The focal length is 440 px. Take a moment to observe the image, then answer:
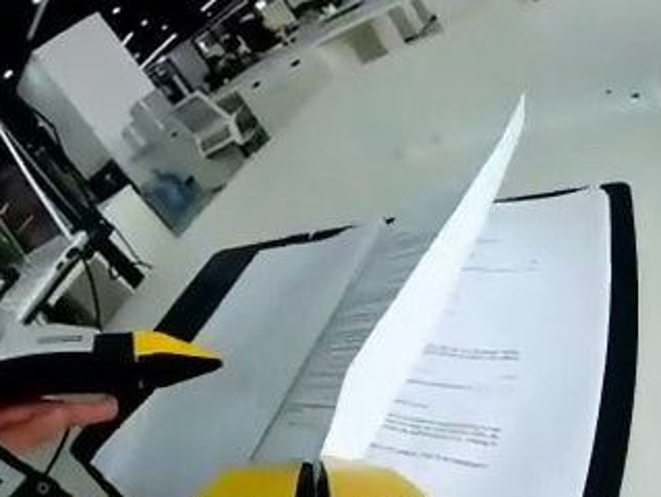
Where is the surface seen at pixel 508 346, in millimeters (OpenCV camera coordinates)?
(94, 50, 213)

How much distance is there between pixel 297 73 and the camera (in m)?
2.617

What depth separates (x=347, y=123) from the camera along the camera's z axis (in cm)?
72.3

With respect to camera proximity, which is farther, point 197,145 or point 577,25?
point 197,145

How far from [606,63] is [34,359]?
1.943 feet

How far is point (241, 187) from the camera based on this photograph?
0.772 m

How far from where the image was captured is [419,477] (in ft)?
0.587

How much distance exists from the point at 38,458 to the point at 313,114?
813 mm

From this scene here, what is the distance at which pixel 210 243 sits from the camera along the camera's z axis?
628mm

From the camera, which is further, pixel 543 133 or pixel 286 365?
pixel 543 133

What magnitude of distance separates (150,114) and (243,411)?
3.861m

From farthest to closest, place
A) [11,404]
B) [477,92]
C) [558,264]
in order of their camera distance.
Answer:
[477,92] > [558,264] > [11,404]

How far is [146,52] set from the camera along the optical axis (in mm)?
4794

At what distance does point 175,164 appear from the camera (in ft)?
12.672

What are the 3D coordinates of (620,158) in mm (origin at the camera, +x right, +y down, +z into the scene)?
(225, -72, 280)

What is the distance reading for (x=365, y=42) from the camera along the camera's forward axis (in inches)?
116.17

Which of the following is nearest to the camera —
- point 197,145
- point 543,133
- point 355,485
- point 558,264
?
point 355,485

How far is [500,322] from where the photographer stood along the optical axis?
0.750 feet

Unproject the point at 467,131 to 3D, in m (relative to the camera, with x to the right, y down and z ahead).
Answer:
(0.150, -0.129, 0.453)

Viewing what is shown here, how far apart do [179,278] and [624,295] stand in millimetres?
544

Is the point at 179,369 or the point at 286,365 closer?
the point at 179,369

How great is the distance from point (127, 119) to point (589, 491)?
4.787m

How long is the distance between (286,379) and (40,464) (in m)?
0.376
